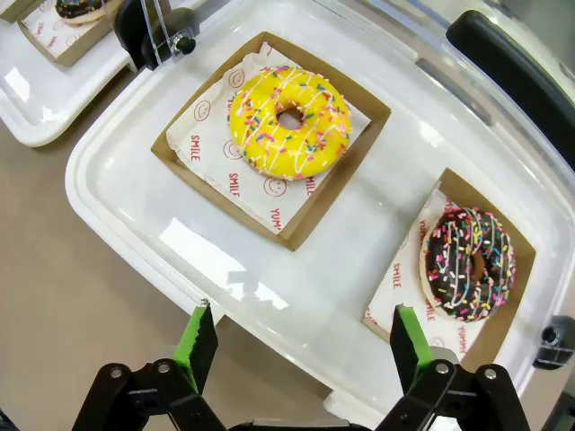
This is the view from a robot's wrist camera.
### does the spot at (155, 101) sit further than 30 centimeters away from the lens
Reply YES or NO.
NO

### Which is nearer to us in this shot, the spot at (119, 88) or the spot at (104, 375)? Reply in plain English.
Between the spot at (119, 88) and the spot at (104, 375), the one more in the foreground is the spot at (104, 375).

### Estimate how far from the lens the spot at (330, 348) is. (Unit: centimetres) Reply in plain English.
The image puts the spot at (330, 348) at a depth of 24.1 centimeters.

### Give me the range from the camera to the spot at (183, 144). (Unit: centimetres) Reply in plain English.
The spot at (183, 144) sits 24.7 centimeters from the camera.

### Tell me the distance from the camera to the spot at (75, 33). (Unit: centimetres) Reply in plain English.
In camera coordinates, the spot at (75, 33) has a depth of 25.5 centimeters.

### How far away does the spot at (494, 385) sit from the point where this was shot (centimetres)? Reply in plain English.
The estimated depth of the spot at (494, 385) from the camera is 7.7 centimeters.

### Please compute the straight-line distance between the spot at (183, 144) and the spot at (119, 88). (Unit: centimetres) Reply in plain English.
Straight-line distance, the spot at (183, 144) to the spot at (119, 88): 9.9 centimeters.

